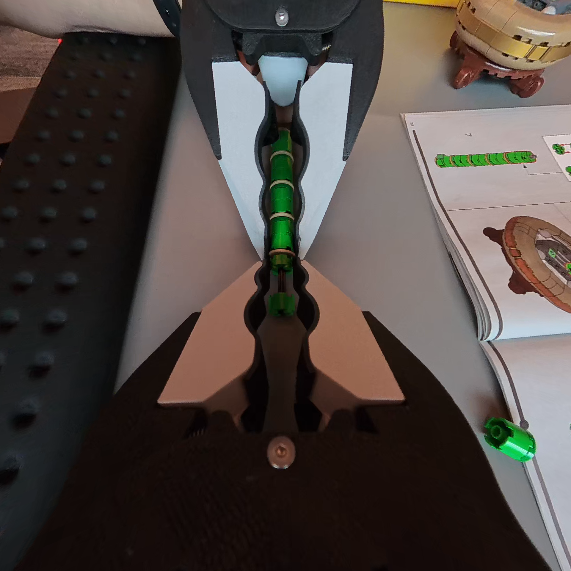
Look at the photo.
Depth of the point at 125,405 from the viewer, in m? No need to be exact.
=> 0.06 m.
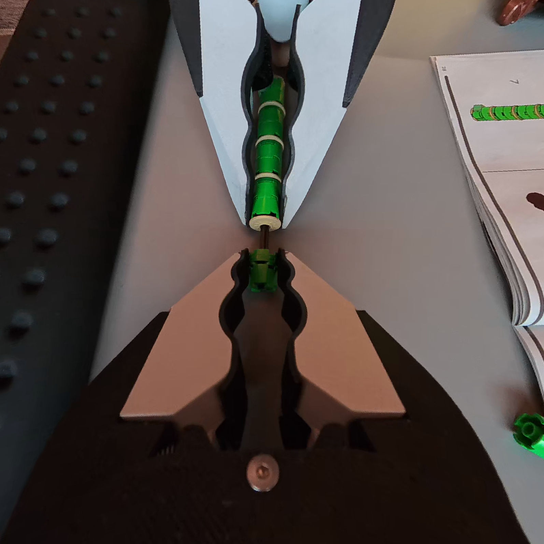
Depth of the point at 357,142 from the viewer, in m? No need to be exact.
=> 0.18 m.
